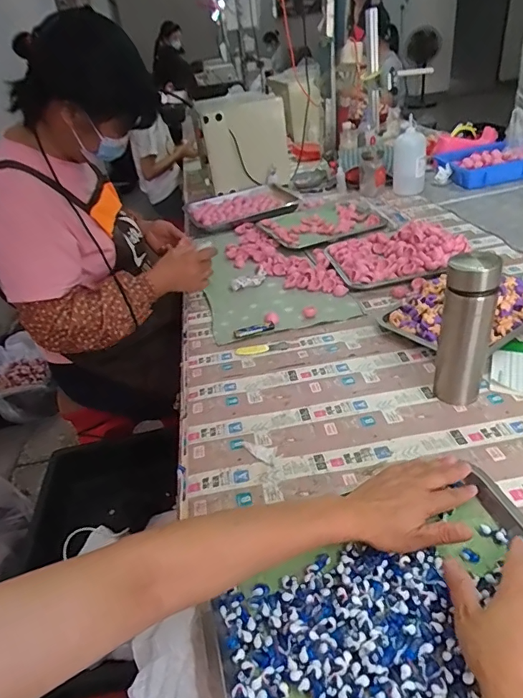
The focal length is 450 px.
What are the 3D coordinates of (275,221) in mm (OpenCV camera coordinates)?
(40, -362, 1293)

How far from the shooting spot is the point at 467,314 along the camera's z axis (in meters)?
0.591

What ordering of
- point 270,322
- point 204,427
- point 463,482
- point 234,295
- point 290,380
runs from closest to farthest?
point 463,482, point 204,427, point 290,380, point 270,322, point 234,295

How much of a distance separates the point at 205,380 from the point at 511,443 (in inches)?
18.17

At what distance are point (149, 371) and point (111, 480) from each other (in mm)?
249

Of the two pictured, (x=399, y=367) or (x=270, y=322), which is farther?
(x=270, y=322)

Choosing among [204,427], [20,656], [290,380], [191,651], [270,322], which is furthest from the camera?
[270,322]

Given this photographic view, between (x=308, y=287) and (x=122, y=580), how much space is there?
29.33 inches

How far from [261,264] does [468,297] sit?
585mm

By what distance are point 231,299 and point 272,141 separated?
0.765 m

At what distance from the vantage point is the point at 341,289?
95.7 cm

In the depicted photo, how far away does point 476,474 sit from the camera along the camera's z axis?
0.534m

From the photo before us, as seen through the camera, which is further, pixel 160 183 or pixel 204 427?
pixel 160 183

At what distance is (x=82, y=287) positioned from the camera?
95.0cm

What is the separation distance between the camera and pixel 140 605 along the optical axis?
0.344 meters

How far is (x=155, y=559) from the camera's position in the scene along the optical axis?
0.359m

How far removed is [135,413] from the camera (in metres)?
1.088

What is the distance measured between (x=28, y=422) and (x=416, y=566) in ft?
5.593

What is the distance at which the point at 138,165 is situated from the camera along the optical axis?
84.95 inches

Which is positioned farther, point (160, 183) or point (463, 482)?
point (160, 183)

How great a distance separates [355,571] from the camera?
46.7 cm

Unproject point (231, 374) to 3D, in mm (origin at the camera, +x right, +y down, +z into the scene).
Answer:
(-52, 44, 781)

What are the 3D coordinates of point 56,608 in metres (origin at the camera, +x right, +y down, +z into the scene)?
(-0.132, 0.167, 0.293)
